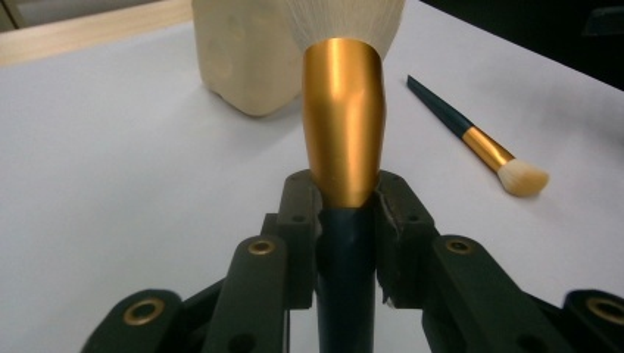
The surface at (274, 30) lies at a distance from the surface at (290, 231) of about 186 mm.
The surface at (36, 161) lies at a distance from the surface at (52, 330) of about 117 mm.
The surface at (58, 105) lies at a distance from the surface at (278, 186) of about 183 mm.
